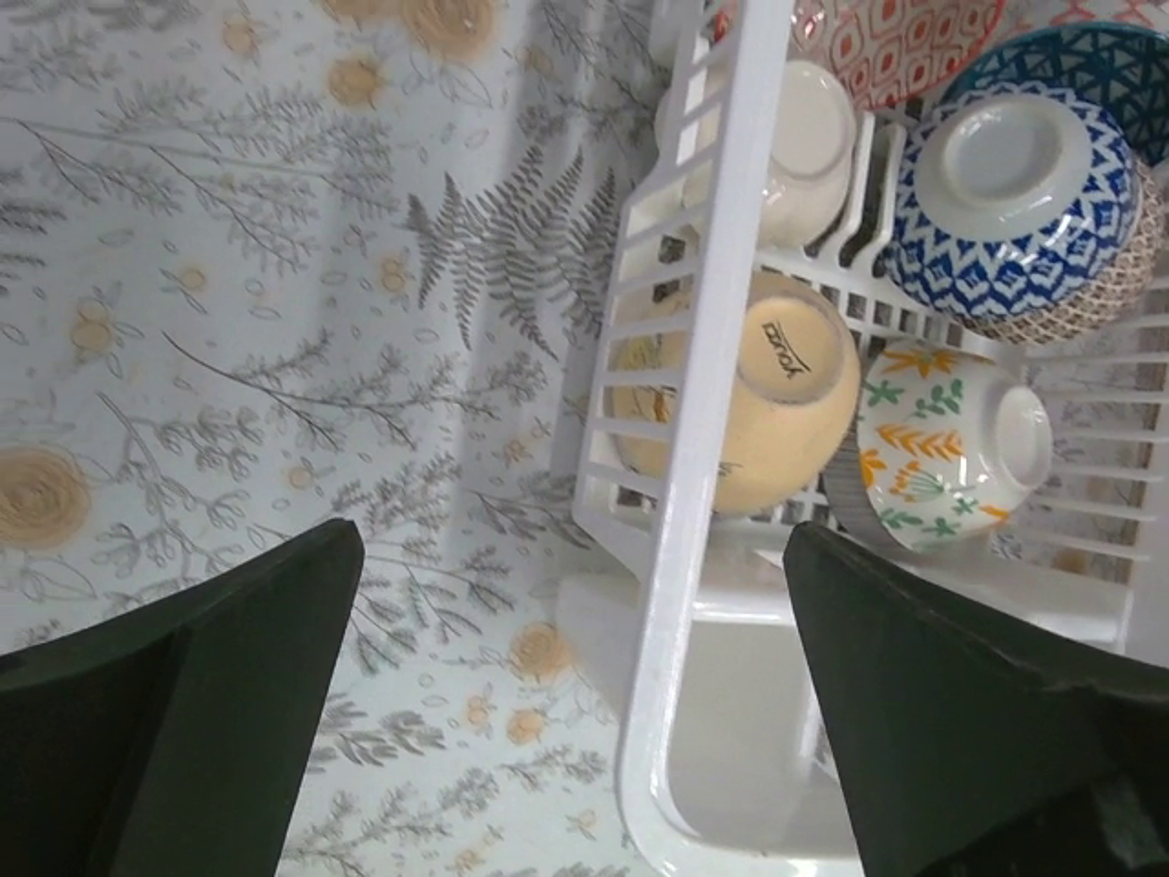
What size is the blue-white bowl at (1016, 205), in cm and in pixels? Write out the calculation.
Real size: about 10.4 cm
Opposite edges: (996, 317), (1039, 83)
Size in the image = sqrt((1039 - 996)^2 + (317 - 83)^2) = 238 px
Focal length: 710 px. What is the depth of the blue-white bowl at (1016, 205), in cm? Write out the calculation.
Depth = focal length * real size / size in the image = 710 * 10.4 / 238 = 31.0 cm
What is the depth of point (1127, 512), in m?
0.364
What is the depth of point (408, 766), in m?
0.331
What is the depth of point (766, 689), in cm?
30.3
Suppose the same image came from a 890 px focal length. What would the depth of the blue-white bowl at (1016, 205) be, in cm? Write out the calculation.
Depth = focal length * real size / size in the image = 890 * 10.4 / 238 = 38.9 cm
